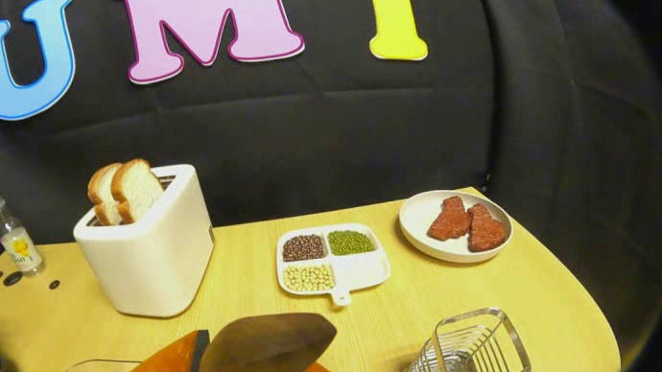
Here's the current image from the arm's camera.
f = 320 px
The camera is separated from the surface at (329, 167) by 71.8 centimetres.
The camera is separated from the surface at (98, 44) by 42.0 centimetres.
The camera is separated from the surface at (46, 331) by 26.4 centimetres.
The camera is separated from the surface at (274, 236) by 54.4 centimetres.
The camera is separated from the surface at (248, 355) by 7.3 centimetres.
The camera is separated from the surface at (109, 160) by 51.8 centimetres.
